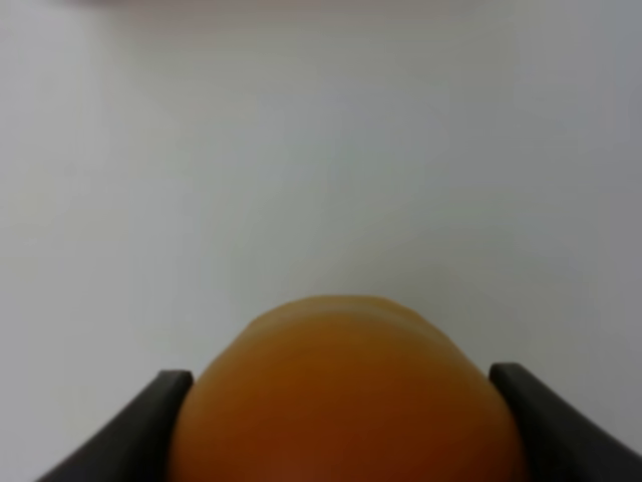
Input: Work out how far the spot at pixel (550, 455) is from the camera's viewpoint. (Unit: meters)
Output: Approximately 0.099 meters
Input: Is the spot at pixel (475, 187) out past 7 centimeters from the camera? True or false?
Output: True
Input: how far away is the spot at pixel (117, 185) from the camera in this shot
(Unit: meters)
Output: Approximately 0.168 meters
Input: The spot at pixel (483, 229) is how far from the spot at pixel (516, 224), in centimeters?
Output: Approximately 0.9 centimeters
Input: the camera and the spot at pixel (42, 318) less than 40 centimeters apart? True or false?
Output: True
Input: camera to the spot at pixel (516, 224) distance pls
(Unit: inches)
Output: Approximately 6.5 inches
